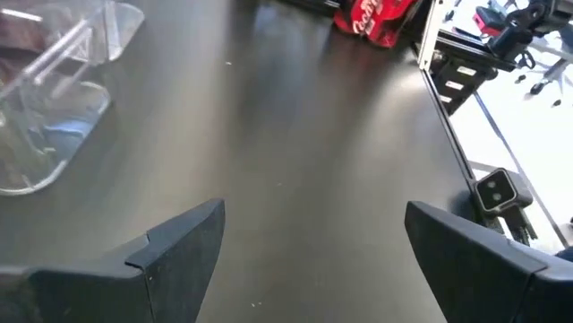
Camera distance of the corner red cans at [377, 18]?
~22.3 inches.
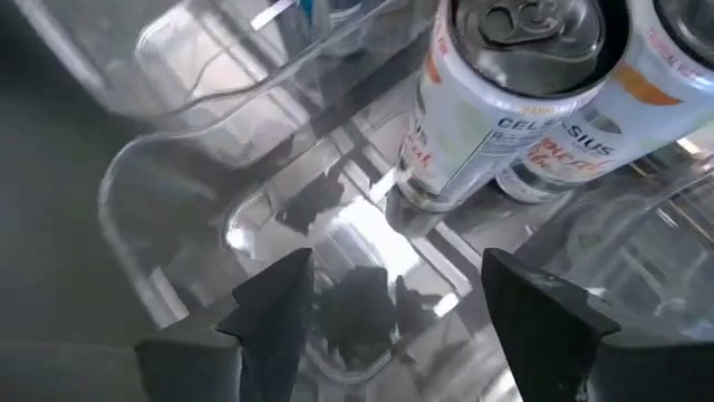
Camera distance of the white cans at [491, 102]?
~4.3 inches.
